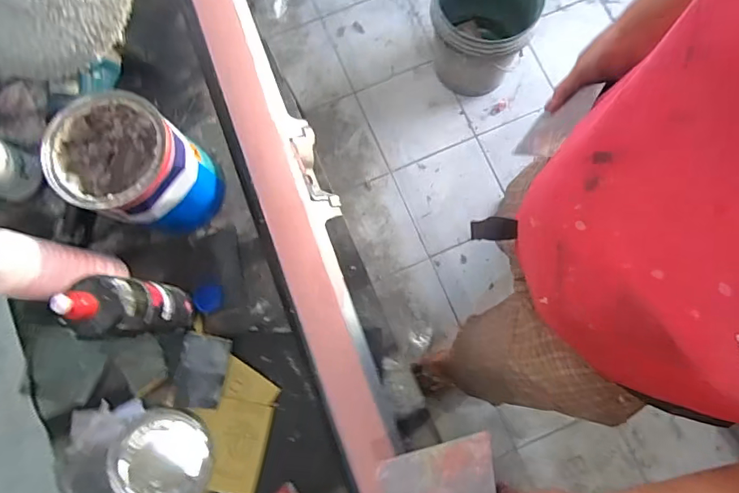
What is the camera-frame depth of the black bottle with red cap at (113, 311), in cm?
62.0
